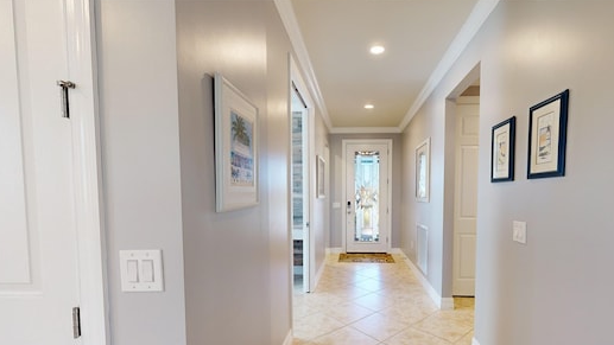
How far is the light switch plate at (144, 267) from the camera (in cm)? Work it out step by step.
Edge pixels: (119, 270), (163, 270)
Actual size: about 12.3 cm
Size in pixels = 163 - 119 = 44 px
Focal length: about 300 px
Distance = focal length * actual size / size in pixels = 300 * 12.3 / 44 = 83.9 cm
